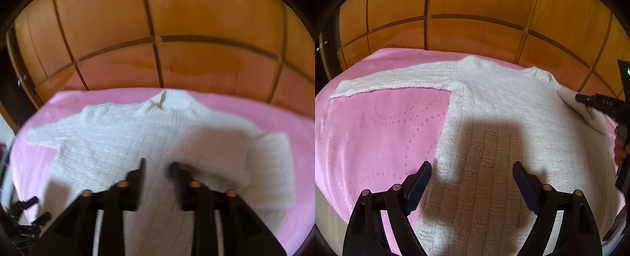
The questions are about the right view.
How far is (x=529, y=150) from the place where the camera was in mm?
150

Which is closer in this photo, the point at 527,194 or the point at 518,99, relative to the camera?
the point at 527,194

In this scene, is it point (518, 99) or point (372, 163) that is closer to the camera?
point (372, 163)

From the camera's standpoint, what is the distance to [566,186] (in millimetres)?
116

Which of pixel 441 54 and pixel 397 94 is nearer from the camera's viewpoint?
pixel 397 94

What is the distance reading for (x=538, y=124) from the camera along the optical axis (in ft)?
0.597

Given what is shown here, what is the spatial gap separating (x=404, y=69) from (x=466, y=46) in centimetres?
29.0

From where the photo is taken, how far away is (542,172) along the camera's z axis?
0.433ft

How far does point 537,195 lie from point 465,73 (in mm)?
265

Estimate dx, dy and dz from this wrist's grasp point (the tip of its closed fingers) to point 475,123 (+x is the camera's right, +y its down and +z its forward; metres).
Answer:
(0.006, -0.044, 0.035)

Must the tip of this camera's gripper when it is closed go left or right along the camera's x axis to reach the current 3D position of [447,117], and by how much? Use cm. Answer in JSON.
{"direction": "left", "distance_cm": 3.2}

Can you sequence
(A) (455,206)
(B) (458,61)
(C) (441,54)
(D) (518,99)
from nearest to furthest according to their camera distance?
(A) (455,206) < (D) (518,99) < (B) (458,61) < (C) (441,54)

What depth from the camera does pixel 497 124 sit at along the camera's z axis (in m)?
0.170

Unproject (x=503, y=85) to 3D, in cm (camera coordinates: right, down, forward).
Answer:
(7.0, -9.9, 24.7)

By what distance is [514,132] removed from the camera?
0.165 m

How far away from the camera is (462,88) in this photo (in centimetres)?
20.2

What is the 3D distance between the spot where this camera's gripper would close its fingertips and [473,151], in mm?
15

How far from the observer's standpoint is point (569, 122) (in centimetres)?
20.2

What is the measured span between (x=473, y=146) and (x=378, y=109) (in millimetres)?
181

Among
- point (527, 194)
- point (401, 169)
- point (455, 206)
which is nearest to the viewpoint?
point (527, 194)

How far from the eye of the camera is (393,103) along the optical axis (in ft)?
0.580

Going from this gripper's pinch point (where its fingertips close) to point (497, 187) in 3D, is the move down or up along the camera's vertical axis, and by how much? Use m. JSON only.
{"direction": "down", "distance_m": 0.028}

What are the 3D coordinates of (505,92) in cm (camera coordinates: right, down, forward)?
(7.0, -7.6, 22.9)

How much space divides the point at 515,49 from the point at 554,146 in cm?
42.5

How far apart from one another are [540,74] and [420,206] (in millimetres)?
428

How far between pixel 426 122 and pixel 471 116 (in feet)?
0.218

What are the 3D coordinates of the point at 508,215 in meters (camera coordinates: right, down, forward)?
(0.039, 0.089, 0.100)
